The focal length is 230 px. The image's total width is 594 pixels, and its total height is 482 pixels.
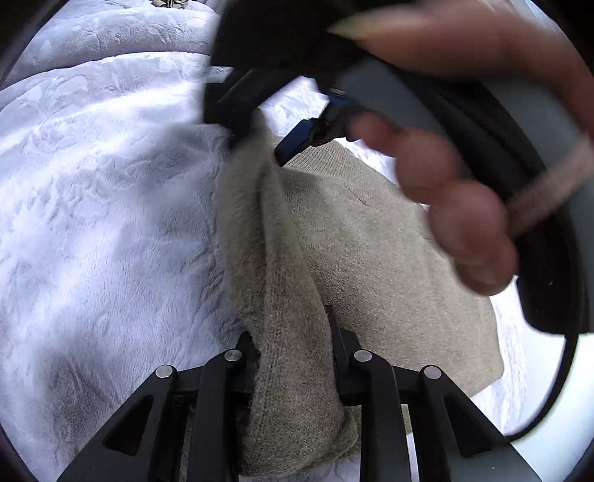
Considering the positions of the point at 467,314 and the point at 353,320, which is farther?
the point at 467,314

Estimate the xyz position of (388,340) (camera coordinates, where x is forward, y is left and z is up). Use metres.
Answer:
(0.136, -0.059, -0.057)

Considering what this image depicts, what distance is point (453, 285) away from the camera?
228mm

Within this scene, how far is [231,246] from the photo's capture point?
0.100m

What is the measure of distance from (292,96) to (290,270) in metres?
0.276

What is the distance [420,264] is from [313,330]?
0.169m

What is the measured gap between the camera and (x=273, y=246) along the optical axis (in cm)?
10.6

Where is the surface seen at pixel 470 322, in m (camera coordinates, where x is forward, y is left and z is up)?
(0.217, -0.213, -0.086)

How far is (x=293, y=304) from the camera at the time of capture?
0.295 feet

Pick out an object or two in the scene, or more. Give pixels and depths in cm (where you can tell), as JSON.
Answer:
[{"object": "small beige knit garment", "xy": [371, 237], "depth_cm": 18.4}, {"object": "pale plush blanket", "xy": [92, 222]}, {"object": "long ridge", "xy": [267, 267], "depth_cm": 9.9}]

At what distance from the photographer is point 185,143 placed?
13.4 cm

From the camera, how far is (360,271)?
15.4 centimetres

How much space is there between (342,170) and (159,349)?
0.215m

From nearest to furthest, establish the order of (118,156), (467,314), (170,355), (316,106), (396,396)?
(396,396)
(170,355)
(118,156)
(467,314)
(316,106)

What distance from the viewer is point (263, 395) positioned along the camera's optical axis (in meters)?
0.064

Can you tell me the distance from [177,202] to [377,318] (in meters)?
0.142

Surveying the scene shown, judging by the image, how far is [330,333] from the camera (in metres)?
0.091

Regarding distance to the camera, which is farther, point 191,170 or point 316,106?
point 316,106
